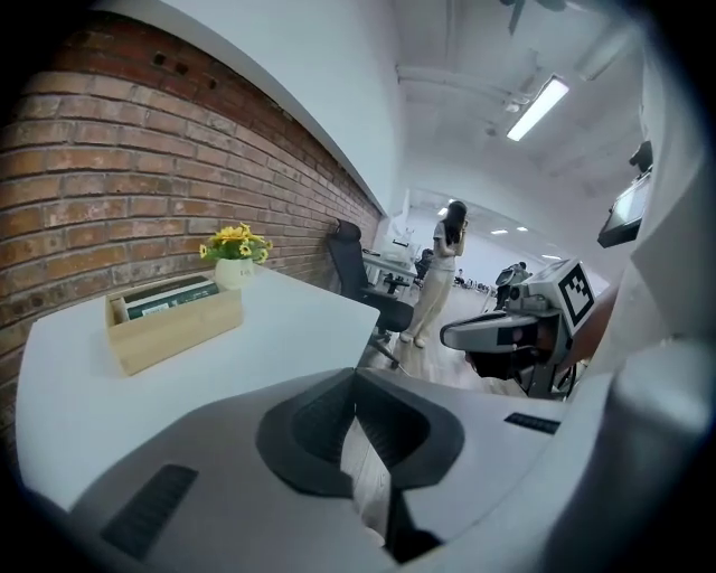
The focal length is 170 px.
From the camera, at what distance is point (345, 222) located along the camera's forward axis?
4.193 ft

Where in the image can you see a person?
[440, 274]

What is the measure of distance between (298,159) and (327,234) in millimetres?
613

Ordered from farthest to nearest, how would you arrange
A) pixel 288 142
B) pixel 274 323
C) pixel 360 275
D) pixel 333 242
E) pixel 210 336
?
pixel 360 275
pixel 333 242
pixel 288 142
pixel 274 323
pixel 210 336

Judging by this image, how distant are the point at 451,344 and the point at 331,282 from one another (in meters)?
1.527

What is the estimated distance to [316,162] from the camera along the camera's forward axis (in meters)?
0.840

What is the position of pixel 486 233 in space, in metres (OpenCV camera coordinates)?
(3.424, -1.427, 3.668)

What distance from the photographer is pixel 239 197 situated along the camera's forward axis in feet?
1.711

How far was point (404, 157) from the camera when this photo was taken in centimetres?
248.4

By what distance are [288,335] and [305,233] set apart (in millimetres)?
831

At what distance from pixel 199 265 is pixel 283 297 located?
1.118 feet

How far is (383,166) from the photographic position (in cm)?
160.8

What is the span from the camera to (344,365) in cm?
28.9

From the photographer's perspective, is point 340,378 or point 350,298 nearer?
point 340,378

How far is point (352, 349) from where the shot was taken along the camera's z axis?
33.8cm

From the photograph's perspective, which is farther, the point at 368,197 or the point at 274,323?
the point at 368,197

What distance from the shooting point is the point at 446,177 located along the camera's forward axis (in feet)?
7.720

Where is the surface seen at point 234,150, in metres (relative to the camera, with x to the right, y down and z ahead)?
(-0.421, -0.478, 0.413)

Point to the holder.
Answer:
(173,325)
